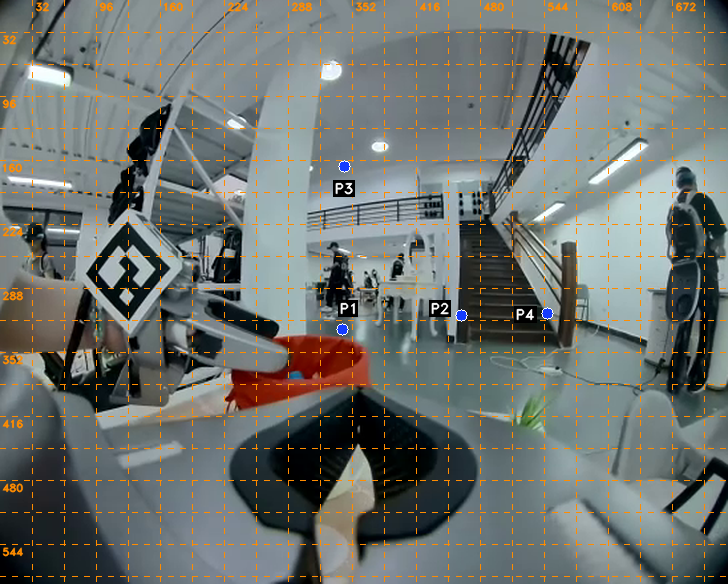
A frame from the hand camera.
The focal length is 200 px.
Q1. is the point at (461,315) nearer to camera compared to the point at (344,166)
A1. yes

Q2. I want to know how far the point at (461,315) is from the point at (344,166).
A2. It's about 657 centimetres.

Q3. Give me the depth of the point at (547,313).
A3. It's 232 centimetres away.

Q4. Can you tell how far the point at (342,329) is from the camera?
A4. Around 320 centimetres.

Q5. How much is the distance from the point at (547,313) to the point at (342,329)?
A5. Around 317 centimetres.

